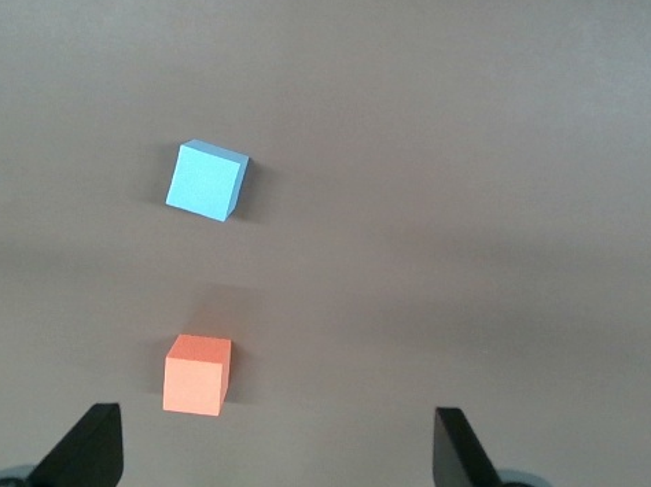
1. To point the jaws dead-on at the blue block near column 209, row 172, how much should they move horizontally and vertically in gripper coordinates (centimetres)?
left by 8.8 / up by 7.1
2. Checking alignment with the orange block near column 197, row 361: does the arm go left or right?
left
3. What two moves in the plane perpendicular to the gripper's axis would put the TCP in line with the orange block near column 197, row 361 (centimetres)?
left by 11.2 / down by 12.8
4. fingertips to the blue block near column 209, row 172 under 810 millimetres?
yes
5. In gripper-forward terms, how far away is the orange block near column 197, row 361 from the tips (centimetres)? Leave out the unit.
38.2
